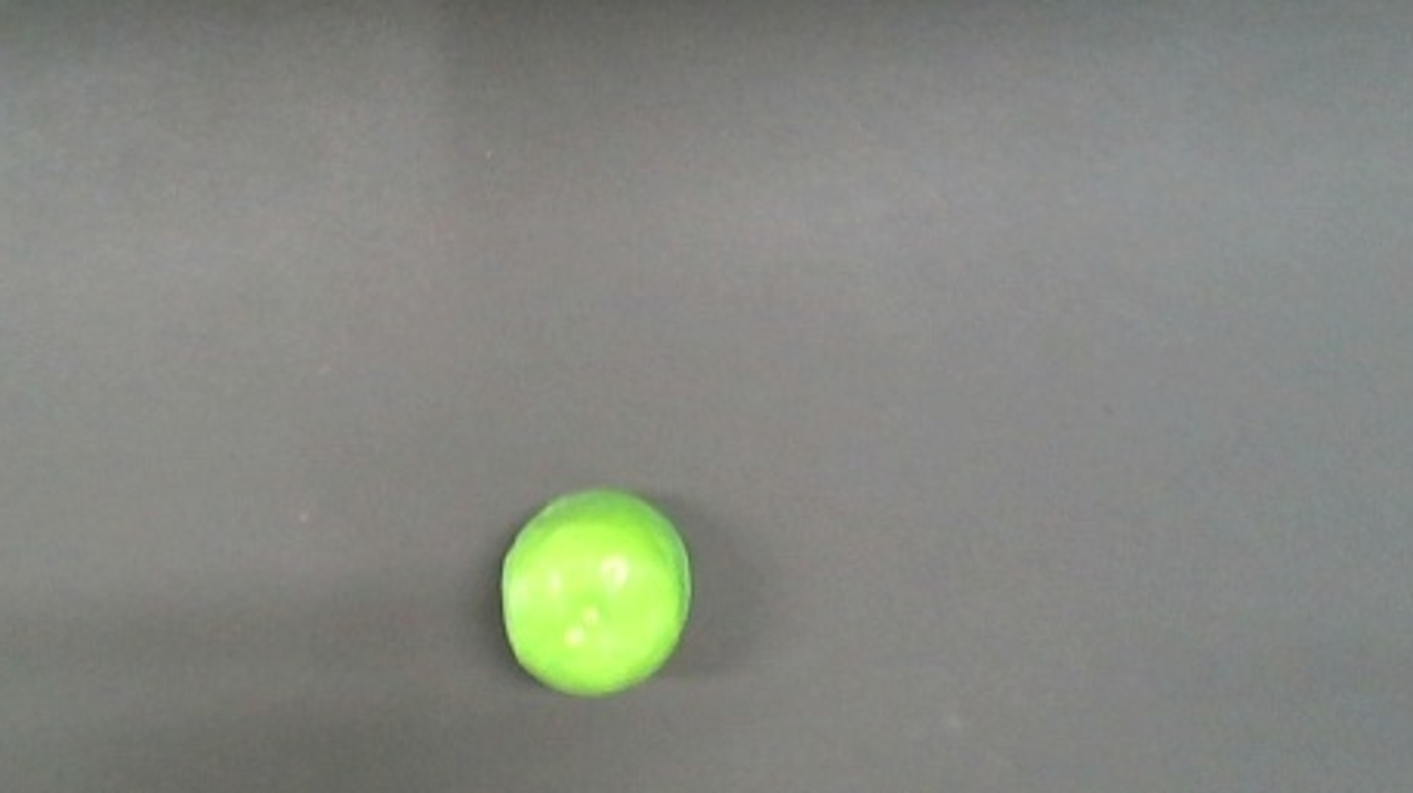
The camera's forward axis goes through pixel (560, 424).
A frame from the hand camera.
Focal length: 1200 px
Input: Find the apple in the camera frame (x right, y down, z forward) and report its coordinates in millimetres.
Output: (14, 61, 442)
